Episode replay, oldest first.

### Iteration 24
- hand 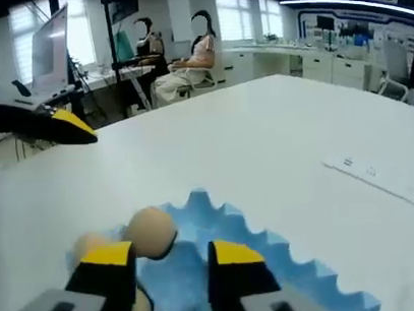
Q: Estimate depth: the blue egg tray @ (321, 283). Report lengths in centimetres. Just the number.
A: 11.2
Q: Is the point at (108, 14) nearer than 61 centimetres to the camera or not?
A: No.

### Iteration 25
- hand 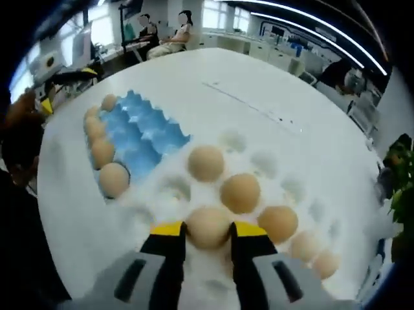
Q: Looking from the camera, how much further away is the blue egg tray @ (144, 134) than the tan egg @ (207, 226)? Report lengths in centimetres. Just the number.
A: 7.3
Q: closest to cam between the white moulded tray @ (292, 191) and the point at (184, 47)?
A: white moulded tray @ (292, 191)
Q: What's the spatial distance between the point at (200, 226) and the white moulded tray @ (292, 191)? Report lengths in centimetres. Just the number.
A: 12.5

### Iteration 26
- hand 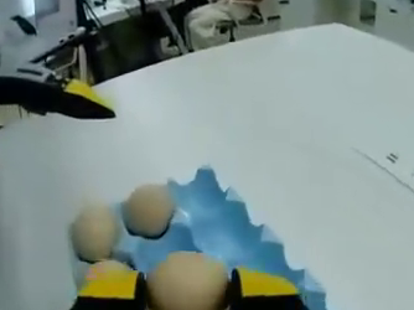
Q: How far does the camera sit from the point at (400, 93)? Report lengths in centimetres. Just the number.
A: 38.1
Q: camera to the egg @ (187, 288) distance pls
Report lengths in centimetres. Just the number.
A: 9.4
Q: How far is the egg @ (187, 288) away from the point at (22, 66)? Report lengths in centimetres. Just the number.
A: 23.9
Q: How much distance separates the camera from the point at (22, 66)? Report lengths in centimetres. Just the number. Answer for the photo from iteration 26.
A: 19.3

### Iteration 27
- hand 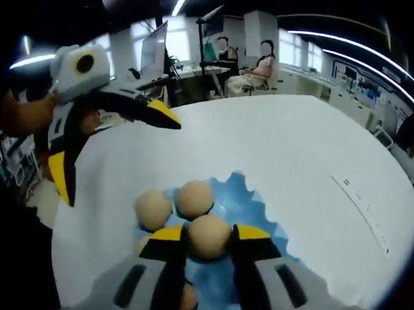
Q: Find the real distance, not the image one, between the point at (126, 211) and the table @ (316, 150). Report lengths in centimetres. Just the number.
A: 38.9
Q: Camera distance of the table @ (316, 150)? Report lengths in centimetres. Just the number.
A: 25.0
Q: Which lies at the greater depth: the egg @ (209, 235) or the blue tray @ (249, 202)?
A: blue tray
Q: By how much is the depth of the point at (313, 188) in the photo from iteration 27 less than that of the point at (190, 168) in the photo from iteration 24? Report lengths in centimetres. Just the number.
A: 12.7
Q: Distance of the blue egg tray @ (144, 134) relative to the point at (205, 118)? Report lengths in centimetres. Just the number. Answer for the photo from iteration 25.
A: 12.2

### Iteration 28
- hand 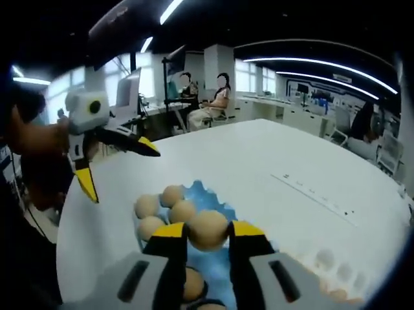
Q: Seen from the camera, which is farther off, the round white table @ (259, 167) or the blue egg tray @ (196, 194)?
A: round white table

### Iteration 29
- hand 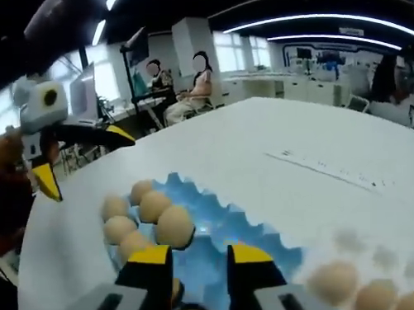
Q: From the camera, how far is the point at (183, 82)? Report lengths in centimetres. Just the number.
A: 411.0
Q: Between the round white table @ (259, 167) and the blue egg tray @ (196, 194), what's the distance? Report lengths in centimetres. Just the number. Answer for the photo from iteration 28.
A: 20.2
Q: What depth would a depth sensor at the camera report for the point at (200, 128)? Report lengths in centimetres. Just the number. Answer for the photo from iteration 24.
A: 42.7
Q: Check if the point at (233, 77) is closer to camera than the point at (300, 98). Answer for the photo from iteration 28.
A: Yes.
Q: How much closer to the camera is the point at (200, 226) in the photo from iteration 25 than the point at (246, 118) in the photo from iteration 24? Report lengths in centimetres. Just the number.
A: 36.1
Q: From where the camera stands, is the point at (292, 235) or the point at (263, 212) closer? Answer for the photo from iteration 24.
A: point at (292, 235)
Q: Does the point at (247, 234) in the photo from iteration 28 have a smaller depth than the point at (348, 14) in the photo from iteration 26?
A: Yes.
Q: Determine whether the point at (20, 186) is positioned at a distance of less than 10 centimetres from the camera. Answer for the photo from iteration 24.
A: No.
